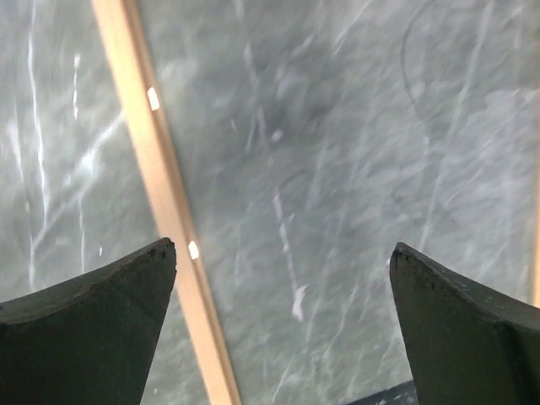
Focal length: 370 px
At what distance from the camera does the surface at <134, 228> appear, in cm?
25 cm
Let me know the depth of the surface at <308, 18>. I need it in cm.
24 cm
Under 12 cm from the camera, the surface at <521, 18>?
no
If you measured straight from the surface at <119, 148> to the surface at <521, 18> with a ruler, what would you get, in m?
0.31 m
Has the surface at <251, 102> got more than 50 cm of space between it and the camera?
no
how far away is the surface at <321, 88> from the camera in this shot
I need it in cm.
25 cm
